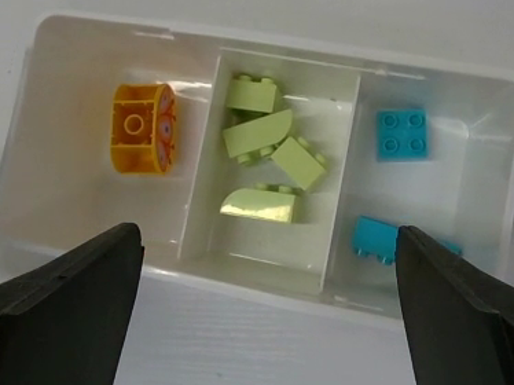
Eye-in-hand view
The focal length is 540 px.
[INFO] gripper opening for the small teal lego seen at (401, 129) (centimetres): 3.0
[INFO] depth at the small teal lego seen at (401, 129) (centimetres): 34.9
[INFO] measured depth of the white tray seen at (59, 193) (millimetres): 357
